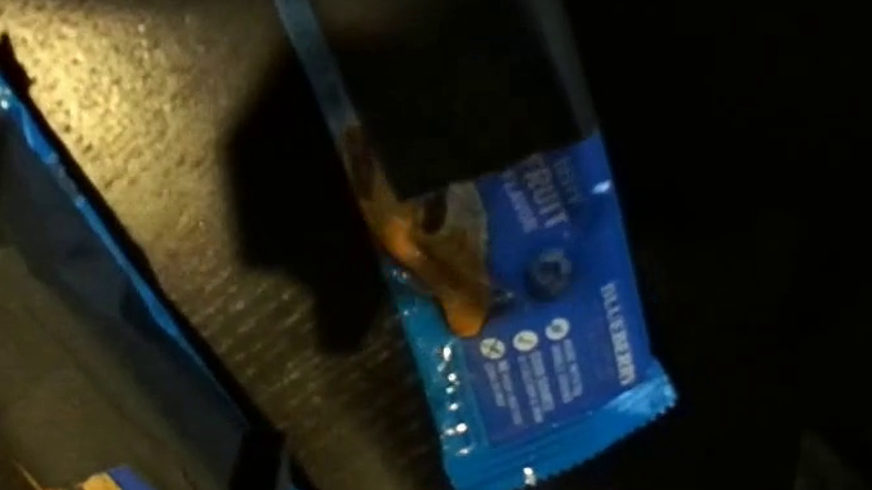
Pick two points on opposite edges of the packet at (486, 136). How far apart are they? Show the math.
Real size ~ 4.4 cm
Edge pixels: (352, 187), (586, 99)
Size in pixels = sqrt((586 - 352)**2 + (187 - 99)**2) = 250 px
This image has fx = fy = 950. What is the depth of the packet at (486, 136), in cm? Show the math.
Distance = focal length * real size / size in pixels = 950 * 4.4 / 250 = 16.7 cm
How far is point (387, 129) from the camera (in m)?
0.166
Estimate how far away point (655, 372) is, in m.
0.193
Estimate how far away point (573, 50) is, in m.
0.162
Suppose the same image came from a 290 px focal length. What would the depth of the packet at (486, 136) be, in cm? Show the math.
Distance = focal length * real size / size in pixels = 290 * 4.4 / 250 = 5.1 cm
